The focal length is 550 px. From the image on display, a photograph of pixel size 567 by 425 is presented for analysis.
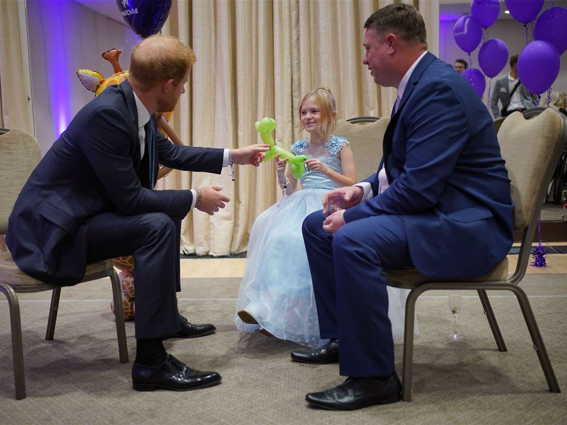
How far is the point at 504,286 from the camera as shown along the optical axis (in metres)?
1.84

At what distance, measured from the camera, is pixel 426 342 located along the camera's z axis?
2.50m

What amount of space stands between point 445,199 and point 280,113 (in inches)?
118

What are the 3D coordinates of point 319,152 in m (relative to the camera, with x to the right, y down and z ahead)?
(0.20, -0.33, 2.99)

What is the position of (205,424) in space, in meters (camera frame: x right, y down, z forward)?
(-0.25, 0.66, 1.73)

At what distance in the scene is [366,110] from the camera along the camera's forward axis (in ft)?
15.1

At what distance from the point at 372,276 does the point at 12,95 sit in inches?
170

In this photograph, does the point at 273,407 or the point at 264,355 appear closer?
the point at 273,407

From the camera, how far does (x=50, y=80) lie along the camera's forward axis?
17.4ft

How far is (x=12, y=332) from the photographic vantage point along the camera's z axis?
1.94 meters

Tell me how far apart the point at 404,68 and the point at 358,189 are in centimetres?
48

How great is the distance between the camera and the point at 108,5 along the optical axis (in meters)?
5.14

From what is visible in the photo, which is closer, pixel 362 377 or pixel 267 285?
pixel 362 377

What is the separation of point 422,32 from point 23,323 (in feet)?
7.99

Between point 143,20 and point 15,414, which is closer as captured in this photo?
point 15,414

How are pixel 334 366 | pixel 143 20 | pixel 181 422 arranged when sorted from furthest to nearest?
pixel 143 20 > pixel 334 366 > pixel 181 422

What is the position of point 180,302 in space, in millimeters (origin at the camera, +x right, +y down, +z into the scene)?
(-626, 542, 3333)

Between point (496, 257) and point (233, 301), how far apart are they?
185 centimetres

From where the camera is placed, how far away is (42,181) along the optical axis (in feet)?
6.66

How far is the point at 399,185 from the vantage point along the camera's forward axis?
5.90ft

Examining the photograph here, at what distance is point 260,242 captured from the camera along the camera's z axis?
2716 millimetres

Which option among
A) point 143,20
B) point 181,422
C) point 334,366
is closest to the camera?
point 181,422

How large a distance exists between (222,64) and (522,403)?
143 inches
